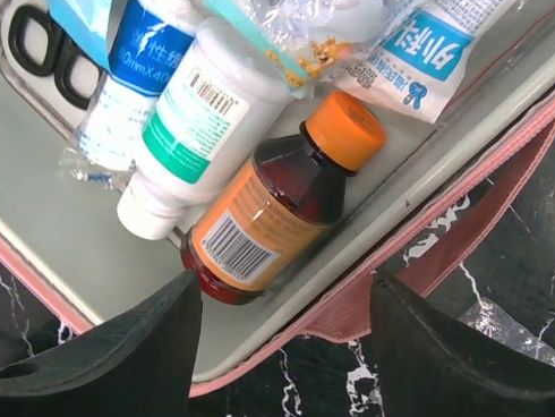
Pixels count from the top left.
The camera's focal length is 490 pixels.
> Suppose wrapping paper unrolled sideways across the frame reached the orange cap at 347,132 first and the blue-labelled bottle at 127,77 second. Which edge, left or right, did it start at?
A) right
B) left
A) right
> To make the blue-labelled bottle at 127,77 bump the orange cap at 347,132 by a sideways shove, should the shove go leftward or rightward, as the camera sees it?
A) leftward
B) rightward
B) rightward
